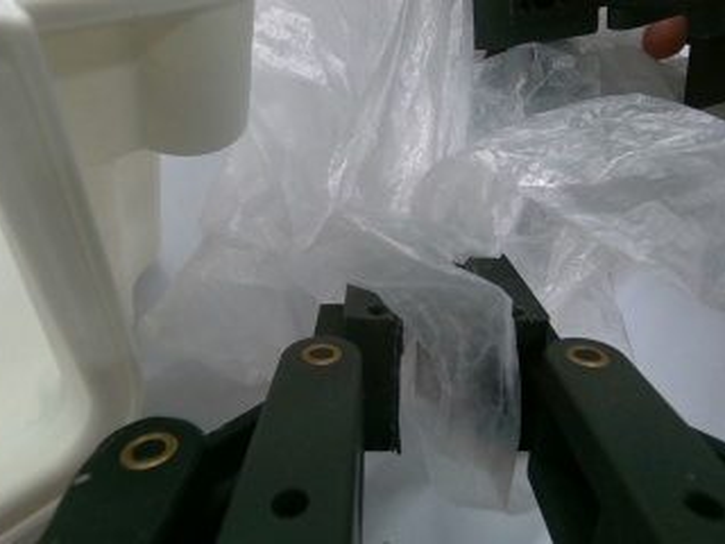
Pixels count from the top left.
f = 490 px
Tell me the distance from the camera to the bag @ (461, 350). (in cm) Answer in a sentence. The bag @ (461, 350) sits about 7.9 centimetres away.
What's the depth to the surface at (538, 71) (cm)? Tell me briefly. About 16.4 centimetres.
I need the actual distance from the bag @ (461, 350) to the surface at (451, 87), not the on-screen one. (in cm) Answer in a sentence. It's about 7.2 centimetres.
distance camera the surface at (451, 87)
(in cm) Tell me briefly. Close to 12.0 centimetres.
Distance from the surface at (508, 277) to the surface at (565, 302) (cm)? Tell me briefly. 3.8 centimetres or so.
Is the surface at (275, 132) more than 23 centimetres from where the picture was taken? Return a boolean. false
